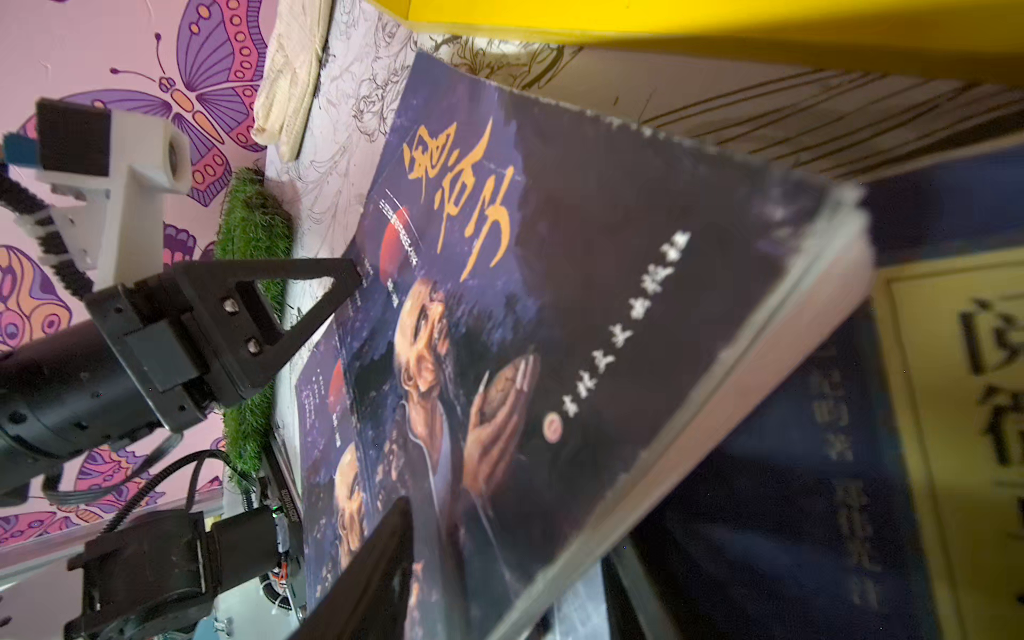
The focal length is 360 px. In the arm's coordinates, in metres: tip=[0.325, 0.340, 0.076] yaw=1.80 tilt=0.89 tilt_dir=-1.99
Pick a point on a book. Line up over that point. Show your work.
Book: pixel (520, 294)
Going straight down, the gripper lands at: (498, 517)
Error right in the picture ≈ 0.007 m
Error up in the picture ≈ 0.055 m
Picture right, in the arm's axes = (cos(yaw), sin(yaw)) = (cos(1.80), sin(1.80)) = (-0.227, 0.974)
Picture up, in the arm's axes = (-sin(yaw), cos(yaw)) = (-0.974, -0.227)
Move = error right × picture right + error up × picture up = 0.007 × (-0.227, 0.974) + 0.055 × (-0.974, -0.227) = (-0.055, -0.006) m
New position = tip + move = (0.325, 0.340) + (-0.055, -0.006) = (0.270, 0.334) m
Length of the move = √((-0.055)² + (-0.006)²) = 0.055 m
Lined up before the move (within 0.02 m)? 0.055 ≥ 0.02, so no
